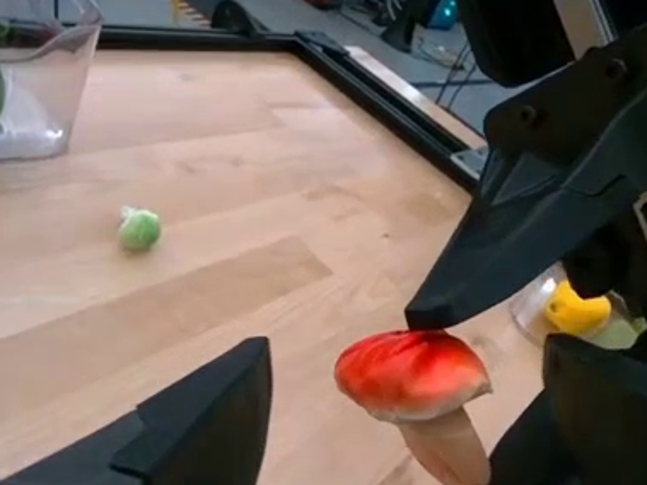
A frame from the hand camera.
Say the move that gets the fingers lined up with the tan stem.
0.005 metres right and 0.004 metres down

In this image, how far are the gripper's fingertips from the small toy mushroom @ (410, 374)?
0.020 metres

